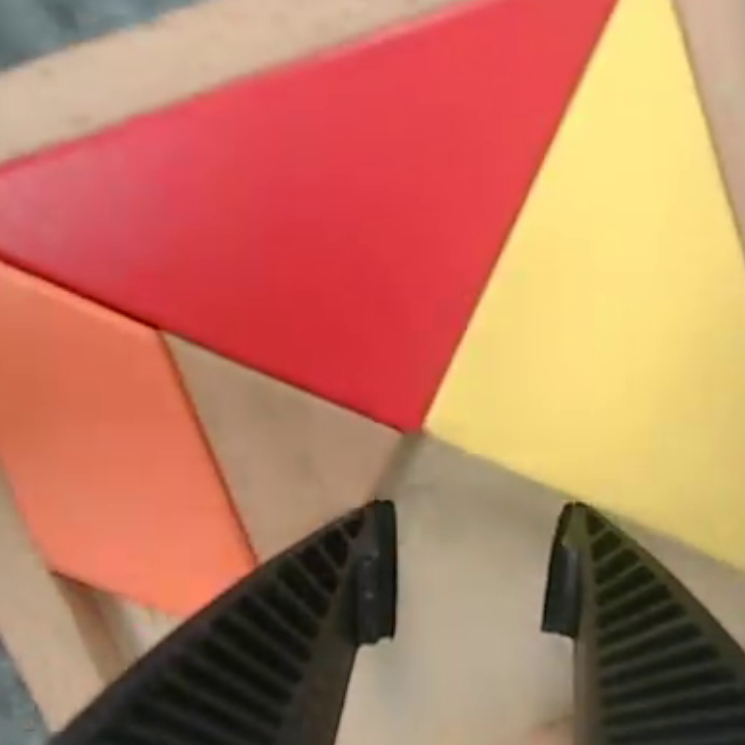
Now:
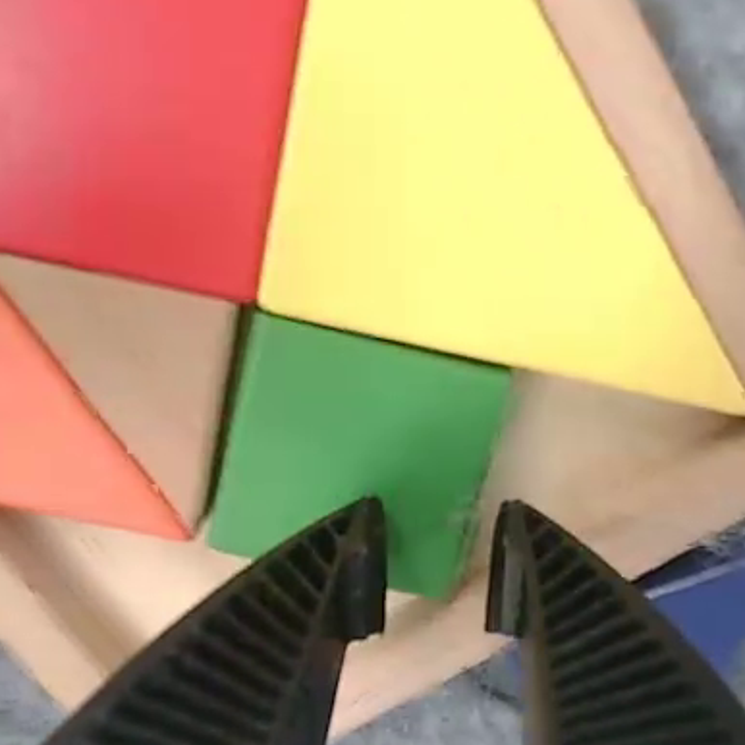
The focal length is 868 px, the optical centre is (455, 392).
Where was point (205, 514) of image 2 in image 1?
hidden
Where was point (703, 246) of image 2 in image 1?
out of view
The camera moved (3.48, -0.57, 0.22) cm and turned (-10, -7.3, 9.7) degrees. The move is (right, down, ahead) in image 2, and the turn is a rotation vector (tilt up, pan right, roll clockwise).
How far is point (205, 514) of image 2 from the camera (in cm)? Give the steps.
Same point in image 1: hidden, so can't triangulate
Depth by eye ≈ 12.9 cm
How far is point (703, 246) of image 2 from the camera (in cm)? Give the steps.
Same point in image 1: out of view, so can't triangulate
Depth by eye ≈ 11.7 cm
